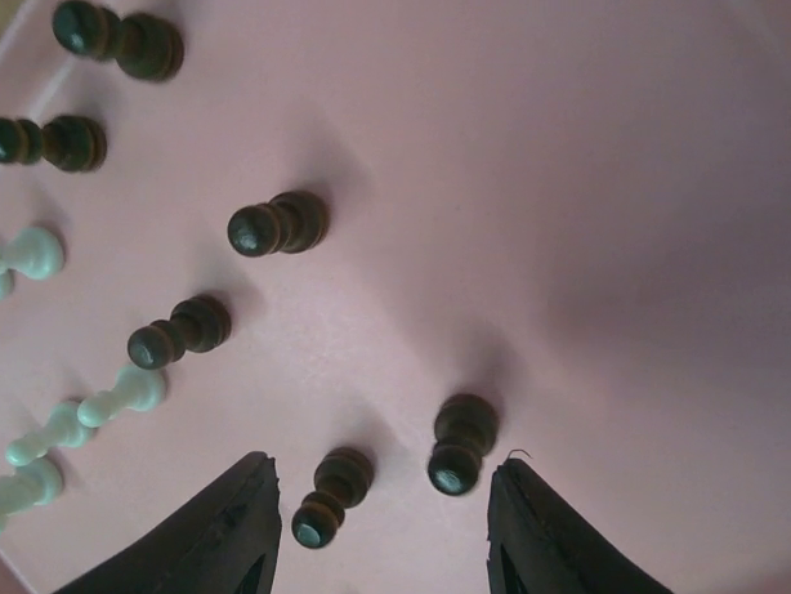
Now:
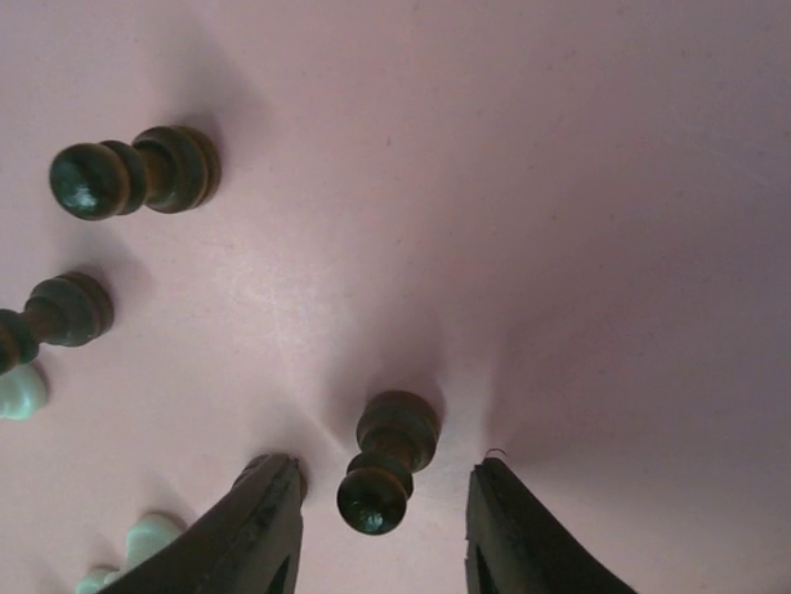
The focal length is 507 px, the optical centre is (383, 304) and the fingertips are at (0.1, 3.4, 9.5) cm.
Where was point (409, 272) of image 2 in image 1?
[471, 303]
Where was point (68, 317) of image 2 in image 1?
[203, 329]
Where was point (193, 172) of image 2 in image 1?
[314, 224]
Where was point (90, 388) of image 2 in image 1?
[203, 388]
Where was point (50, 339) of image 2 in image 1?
[189, 345]
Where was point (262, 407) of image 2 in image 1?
[343, 407]
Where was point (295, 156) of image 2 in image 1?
[386, 214]
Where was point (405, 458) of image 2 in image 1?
[478, 443]
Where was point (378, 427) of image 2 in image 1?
[455, 419]
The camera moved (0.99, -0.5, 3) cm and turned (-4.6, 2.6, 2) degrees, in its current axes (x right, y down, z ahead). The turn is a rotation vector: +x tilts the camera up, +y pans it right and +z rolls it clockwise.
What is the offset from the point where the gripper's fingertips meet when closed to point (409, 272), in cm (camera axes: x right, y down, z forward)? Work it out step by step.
Match in image 1: (471, 303)
Lens distortion: small
Without the rotation = (471, 303) rotated by (4.6, -2.6, -2) degrees = (447, 260)
Disparity in x = 447 − 409 = 38 px
Pixels from centre = 447 − 383 = 64 px
Depth = (focal length × move right − pixels from centre × move ahead) / disparity = (507 × 0.99 − 64 × 3) / 38 = (501.93 − 192) / 38 = 309.93 / 38 = 8.2 cm
Right of the camera = (x − centre x) × depth / focal length = (409 − 383) × 8.2 / 507 = 0.4 cm
Down from the camera = (y − centre y) × depth / focal length = (272 − 304) × 8.2 / 507 = -0.5 cm
Offset = (right, down, depth) − fingertips = (0.4, -0.5, 8.2) − (0.1, 3.4, 9.5) = (0.3, -3.9, -1.3) cm
If I closed now, would that point be between the fingertips? no
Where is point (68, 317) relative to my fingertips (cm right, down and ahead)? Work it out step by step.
Match in image 1: (203, 329)
Lens distortion: small
Without the rotation = (203, 329) rotated by (4.6, -2.6, -2) degrees = (177, 295)
Disparity in x = 177 − 68 = 109 px
Pixels from centre = 177 − 383 = -206 px
Depth = (focal length × move right − pixels from centre × move ahead) / disparity = (507 × 0.99 − (-206) × 3) / 109 = (501.93 − (-618)) / 109 = 1119.93 / 109 = 10.3 cm
Right of the camera = (x − centre x) × depth / focal length = (68 − 383) × 10.3 / 507 = -6.4 cm
Down from the camera = (y − centre y) × depth / focal length = (317 − 304) × 10.3 / 507 = 0.3 cm
Offset = (right, down, depth) − fingertips = (-6.4, 0.3, 10.3) − (0.1, 3.4, 9.5) = (-6.5, -3.1, 0.8) cm
If I closed now, would that point be between the fingertips? no
